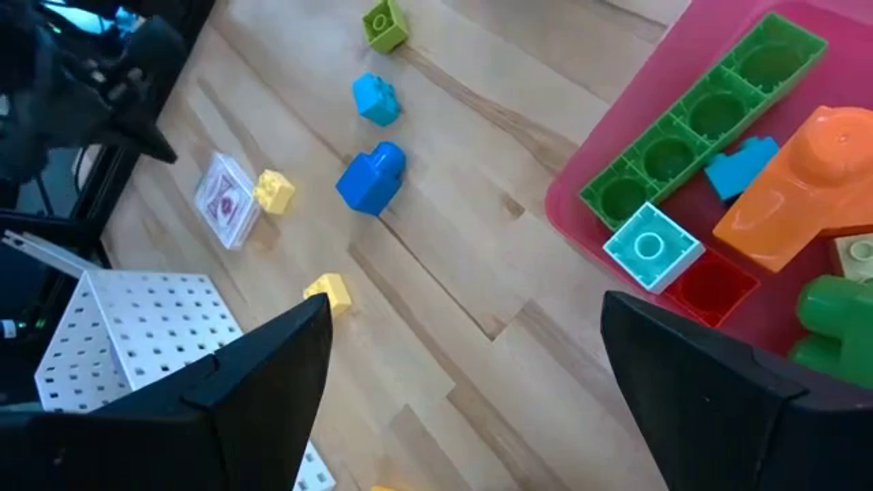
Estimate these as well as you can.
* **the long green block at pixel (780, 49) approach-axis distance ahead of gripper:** 14.1 centimeters.
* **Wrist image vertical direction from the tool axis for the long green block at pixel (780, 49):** Up.
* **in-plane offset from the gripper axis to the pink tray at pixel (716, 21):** Right 15.7 centimeters / up 8.8 centimeters.
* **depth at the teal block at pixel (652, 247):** 21.5 centimeters.
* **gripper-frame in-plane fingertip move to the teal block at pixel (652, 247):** Right 9.6 centimeters / down 2.2 centimeters.
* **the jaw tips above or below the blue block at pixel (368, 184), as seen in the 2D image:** Below.
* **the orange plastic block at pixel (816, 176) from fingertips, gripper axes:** Right 13.4 centimeters / up 2.1 centimeters / forward 6.9 centimeters.
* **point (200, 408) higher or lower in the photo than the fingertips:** Lower.
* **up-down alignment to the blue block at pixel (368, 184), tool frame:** Down 2.5 centimeters.
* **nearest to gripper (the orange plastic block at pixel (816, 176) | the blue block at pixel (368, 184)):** The orange plastic block.
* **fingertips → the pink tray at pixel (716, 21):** 26.6 centimeters.
